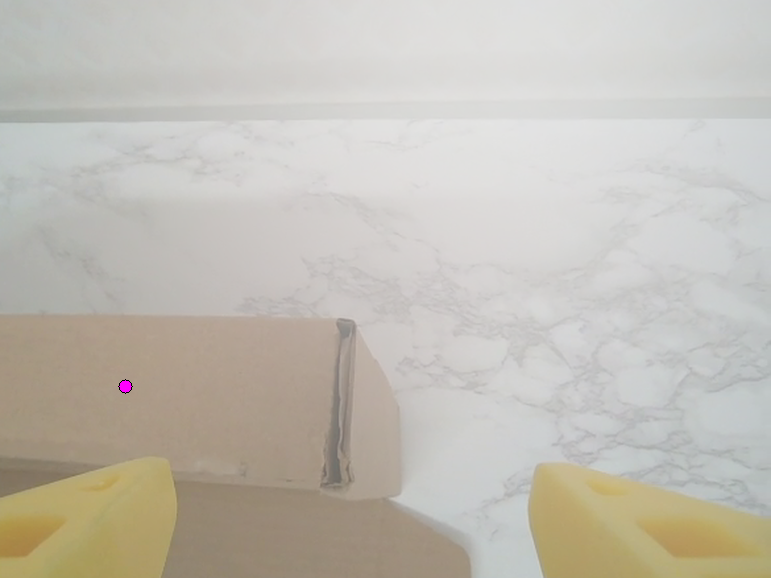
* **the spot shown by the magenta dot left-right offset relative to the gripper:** Left: 7.2 cm.
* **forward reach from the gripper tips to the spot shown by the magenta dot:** 6.6 cm.
